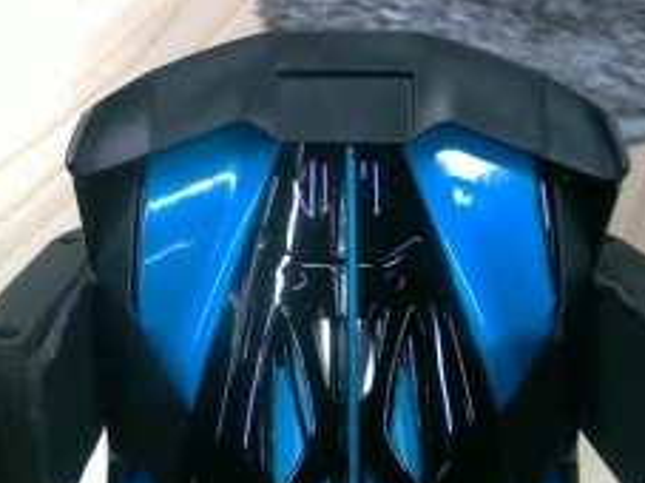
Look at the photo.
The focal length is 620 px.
measured distance the surface at (578, 336) to the surface at (143, 137) (inches) = 2.3
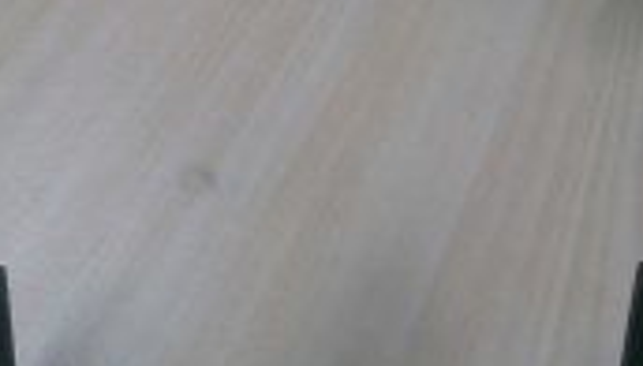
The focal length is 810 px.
measured distance the surface at (102, 311) to the surface at (289, 289) (inches) = 1.2
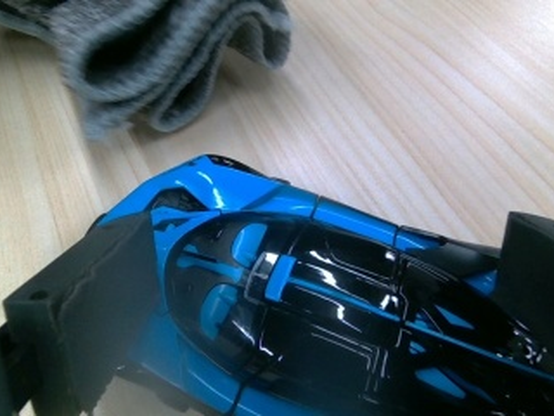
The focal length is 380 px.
measured distance the surface at (253, 146) to the surface at (309, 264) (inches) = 2.8
